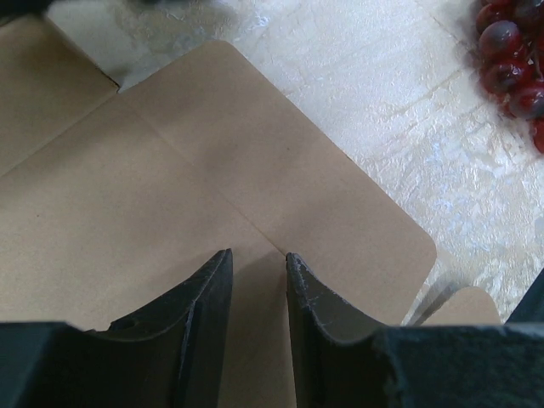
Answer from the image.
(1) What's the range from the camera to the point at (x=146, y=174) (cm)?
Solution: 15.3 cm, roughly.
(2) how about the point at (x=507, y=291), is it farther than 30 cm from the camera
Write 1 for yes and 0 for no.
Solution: 0
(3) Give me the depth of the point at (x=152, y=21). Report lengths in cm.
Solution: That's 17.3 cm.
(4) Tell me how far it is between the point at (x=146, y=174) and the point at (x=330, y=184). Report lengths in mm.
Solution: approx 90 mm
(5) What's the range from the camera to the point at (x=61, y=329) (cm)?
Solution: Depth: 3.5 cm.
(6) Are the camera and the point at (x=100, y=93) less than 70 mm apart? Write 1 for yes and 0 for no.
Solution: 0
